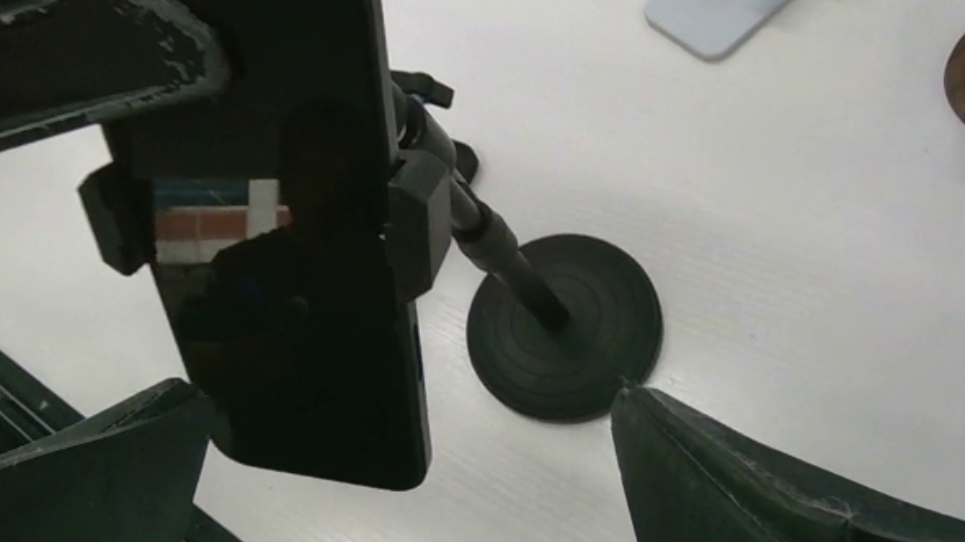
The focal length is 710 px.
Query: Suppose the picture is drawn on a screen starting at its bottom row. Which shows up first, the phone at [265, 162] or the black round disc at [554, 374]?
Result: the black round disc
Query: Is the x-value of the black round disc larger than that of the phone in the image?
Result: yes
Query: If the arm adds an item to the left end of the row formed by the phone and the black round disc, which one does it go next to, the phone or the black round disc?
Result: the phone
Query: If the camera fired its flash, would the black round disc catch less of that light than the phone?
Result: yes
